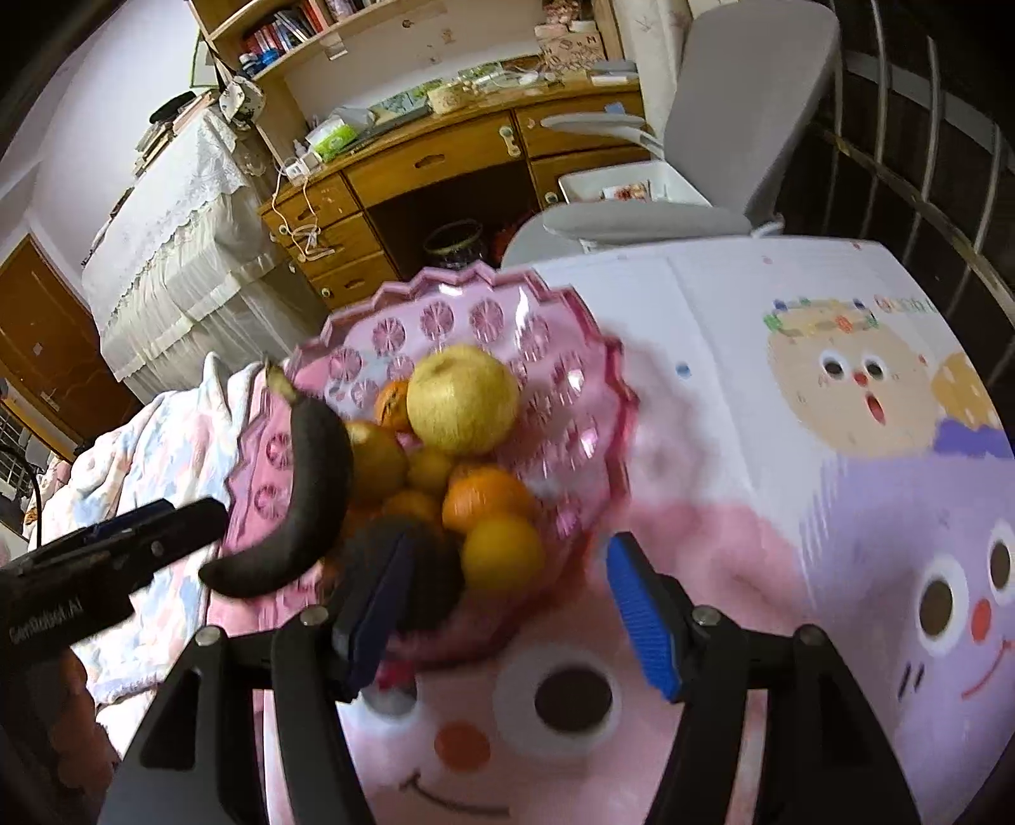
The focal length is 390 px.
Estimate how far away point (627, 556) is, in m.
0.102
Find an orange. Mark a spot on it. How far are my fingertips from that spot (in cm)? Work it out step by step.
Where the fingertips would meet: pixel (512, 544), depth ~ 12.9 cm
Orange: pixel (488, 491), depth ~ 17.3 cm
Forward = object depth - fingertip depth = 17.3 - 12.9 = 4.4 cm
Right of the fingertips ~ -1.1 cm
Down from the fingertips ~ -1.2 cm
Total distance = sqrt(forward**2 + right**2 + down**2) = sqrt(4.4**2 + (-1.1)**2 + (-1.2)**2) = 4.7 cm
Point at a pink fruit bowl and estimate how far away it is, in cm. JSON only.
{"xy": [565, 442], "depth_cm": 21.1}
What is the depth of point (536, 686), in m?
0.179
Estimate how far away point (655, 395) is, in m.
0.251
